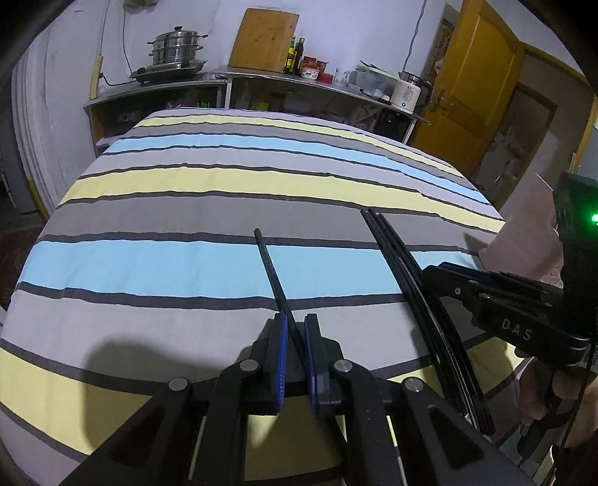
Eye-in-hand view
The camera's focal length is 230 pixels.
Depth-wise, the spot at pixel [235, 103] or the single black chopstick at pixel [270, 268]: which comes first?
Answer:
the single black chopstick at pixel [270, 268]
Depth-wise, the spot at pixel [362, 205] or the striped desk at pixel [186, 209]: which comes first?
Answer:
the striped desk at pixel [186, 209]
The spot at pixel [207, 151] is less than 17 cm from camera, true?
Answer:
no
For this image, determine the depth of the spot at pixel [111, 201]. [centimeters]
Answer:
15.4 cm
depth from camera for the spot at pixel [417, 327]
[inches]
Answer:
5.7 in
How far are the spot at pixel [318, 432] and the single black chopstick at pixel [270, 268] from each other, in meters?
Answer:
0.104 m
